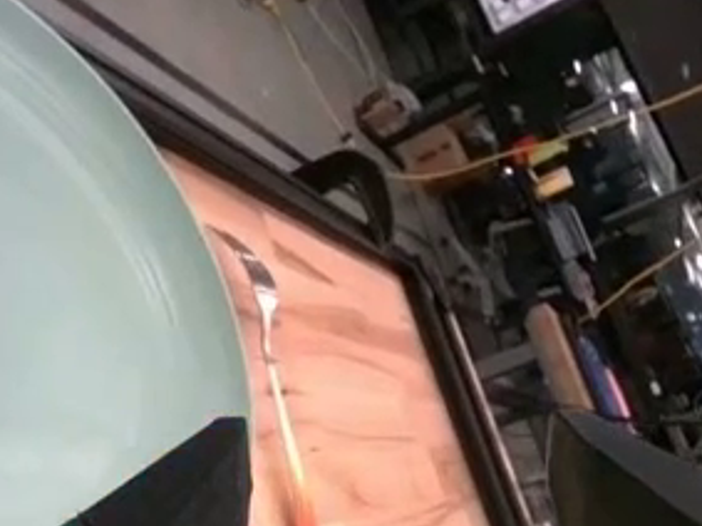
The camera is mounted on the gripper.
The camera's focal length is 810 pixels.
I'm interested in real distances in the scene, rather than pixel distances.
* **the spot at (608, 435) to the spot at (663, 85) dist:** 16.1 feet.
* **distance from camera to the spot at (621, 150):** 14.5 feet.
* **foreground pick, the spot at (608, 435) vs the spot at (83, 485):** The spot at (608, 435).
